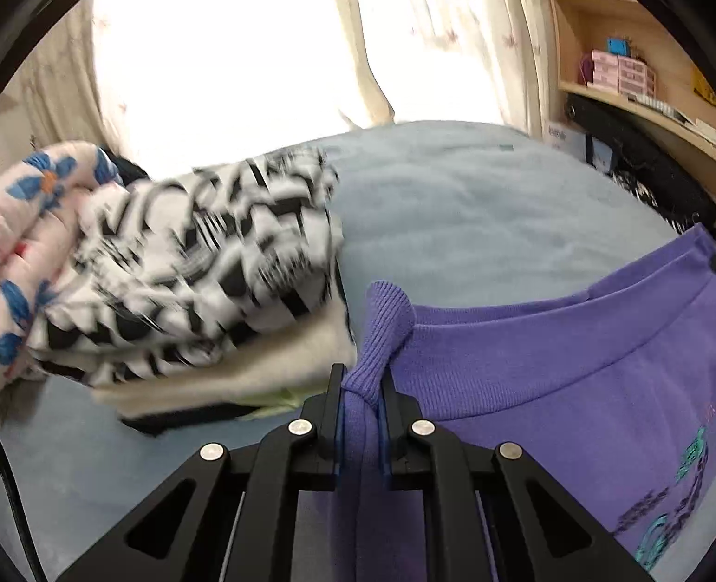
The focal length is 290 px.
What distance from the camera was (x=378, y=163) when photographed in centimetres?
59.2

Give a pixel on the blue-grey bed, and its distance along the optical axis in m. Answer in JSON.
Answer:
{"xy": [472, 209], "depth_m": 0.423}

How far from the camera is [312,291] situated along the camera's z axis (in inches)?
7.21

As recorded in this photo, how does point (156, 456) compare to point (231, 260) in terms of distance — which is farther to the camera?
point (156, 456)

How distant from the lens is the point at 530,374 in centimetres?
15.1

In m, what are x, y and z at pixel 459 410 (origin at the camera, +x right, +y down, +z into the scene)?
(0.056, 0.065, 0.141)

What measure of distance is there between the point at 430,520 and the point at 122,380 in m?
0.228

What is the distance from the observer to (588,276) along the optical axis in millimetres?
285

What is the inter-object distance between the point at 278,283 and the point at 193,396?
0.123 meters

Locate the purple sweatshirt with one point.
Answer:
(565,380)

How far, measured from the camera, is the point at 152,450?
197mm

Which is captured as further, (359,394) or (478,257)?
(478,257)

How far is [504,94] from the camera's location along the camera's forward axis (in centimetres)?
84.8

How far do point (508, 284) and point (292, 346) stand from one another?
247mm

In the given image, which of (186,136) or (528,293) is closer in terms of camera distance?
(528,293)

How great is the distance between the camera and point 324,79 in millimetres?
779

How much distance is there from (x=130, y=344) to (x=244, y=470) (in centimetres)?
14.9

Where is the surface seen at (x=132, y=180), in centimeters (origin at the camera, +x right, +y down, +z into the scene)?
(-73.2, -36.9, 66.7)

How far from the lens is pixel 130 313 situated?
5.57 inches
